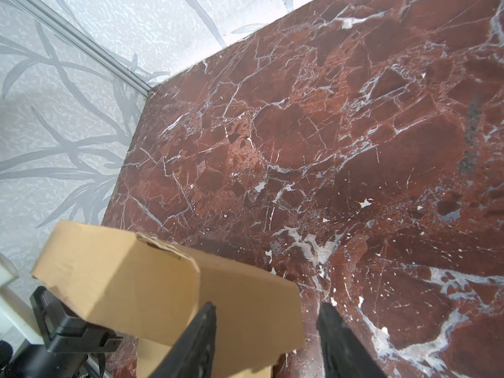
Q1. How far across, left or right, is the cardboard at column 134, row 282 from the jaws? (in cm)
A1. 8.0 cm to the left, more or less.

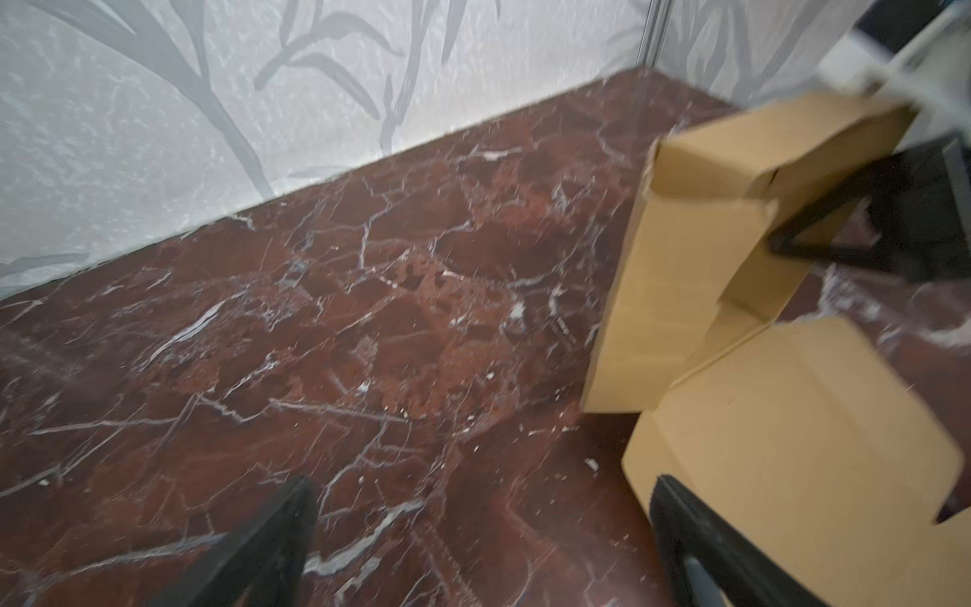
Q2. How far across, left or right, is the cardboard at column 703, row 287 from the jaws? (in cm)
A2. 10.6 cm to the right, more or less.

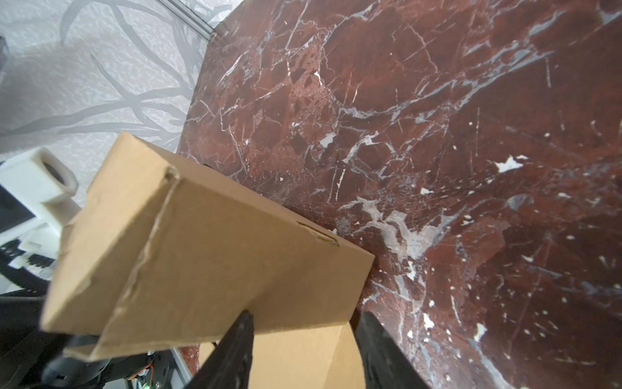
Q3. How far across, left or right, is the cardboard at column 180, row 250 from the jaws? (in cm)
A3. 4.0 cm to the left, more or less.

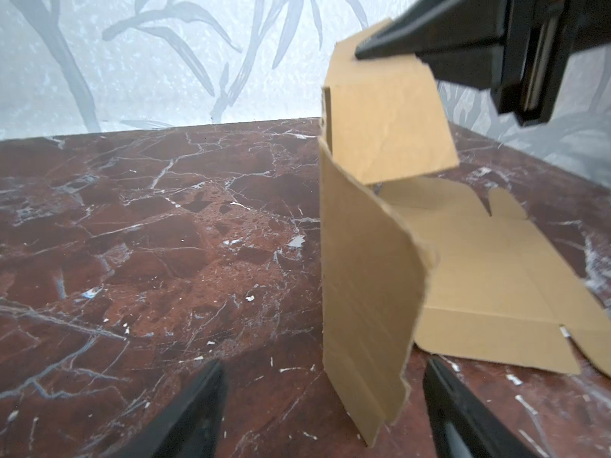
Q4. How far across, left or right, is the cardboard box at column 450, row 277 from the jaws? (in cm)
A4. 12.1 cm to the right, more or less.

